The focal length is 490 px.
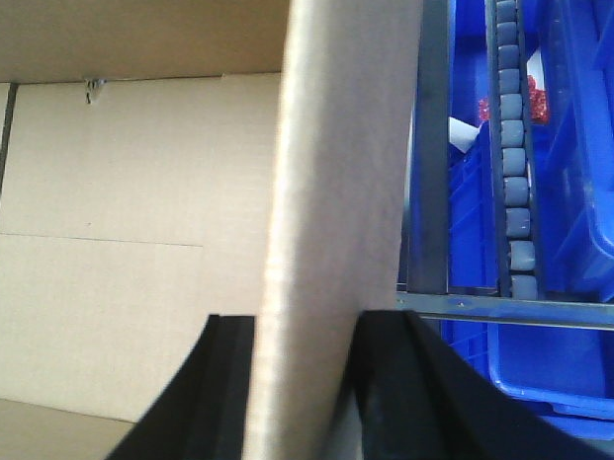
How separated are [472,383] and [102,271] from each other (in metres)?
0.33

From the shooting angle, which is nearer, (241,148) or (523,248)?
(241,148)

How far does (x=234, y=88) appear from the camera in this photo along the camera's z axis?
13.74 inches

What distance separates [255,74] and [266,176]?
0.07 m

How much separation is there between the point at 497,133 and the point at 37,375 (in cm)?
46.9

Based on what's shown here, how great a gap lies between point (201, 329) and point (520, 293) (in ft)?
0.91

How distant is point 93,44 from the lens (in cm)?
32.2

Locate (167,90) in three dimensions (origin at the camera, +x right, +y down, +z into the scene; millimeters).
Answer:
(-103, -104, 365)

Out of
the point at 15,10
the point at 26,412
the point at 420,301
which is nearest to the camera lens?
the point at 15,10

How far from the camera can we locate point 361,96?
9.9 centimetres

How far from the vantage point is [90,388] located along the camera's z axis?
35.1 centimetres

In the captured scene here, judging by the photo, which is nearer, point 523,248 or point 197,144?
point 197,144

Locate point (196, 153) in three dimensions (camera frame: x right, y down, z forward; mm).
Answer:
(-79, -55, 352)

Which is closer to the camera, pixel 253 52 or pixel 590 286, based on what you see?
pixel 253 52

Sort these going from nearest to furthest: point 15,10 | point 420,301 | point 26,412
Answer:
point 15,10, point 26,412, point 420,301

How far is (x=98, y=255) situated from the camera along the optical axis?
0.36m

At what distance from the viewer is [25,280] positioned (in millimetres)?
380

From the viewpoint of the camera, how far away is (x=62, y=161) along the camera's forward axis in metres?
0.39

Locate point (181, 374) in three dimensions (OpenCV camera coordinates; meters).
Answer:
(-0.023, 0.026, 0.090)

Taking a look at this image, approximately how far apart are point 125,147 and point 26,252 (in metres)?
0.11

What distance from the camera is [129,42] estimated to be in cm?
31.3

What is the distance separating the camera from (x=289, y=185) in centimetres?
7.7

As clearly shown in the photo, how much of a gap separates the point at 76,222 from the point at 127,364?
114 mm
